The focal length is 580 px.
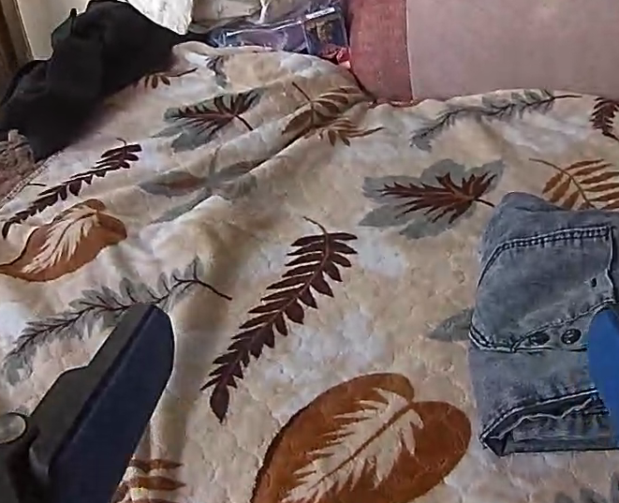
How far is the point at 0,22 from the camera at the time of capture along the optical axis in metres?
1.119

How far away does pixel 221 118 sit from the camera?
735mm

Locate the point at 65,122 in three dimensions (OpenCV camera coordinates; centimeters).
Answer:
(-35.7, -17.2, 76.4)

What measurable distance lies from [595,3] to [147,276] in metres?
0.645

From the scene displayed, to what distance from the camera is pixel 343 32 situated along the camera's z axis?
789 mm

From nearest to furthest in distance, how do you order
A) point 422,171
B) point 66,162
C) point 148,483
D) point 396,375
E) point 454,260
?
1. point 148,483
2. point 396,375
3. point 454,260
4. point 422,171
5. point 66,162

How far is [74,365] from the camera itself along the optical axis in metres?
0.452

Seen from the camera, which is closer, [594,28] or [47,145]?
[594,28]

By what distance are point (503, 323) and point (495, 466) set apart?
11.3 cm

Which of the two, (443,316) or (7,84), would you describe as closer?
(443,316)

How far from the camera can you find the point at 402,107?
745mm

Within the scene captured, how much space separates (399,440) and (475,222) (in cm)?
24.8

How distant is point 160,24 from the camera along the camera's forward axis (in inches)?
32.27

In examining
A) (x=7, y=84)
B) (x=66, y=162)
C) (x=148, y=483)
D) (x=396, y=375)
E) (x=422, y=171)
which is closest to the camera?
(x=148, y=483)

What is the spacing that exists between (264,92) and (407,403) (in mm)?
506

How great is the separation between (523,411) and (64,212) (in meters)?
0.501

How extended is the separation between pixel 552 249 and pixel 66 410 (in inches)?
16.43

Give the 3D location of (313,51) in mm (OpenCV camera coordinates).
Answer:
(2, -289, 802)

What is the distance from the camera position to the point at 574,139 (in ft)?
2.032

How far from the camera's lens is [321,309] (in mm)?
481

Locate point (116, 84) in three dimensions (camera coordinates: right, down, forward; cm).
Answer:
(-30.5, -24.7, 83.2)

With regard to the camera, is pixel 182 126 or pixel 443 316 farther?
pixel 182 126

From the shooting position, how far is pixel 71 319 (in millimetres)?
498
